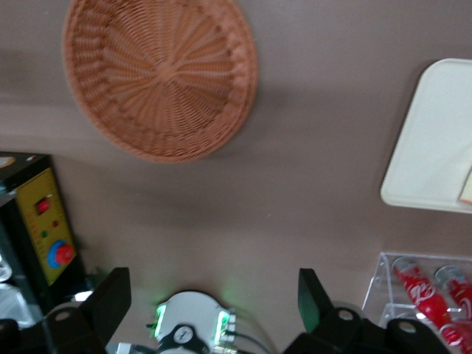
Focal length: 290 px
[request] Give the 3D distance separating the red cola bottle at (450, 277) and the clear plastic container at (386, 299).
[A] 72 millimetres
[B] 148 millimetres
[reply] B
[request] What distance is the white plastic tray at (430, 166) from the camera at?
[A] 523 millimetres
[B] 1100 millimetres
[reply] A
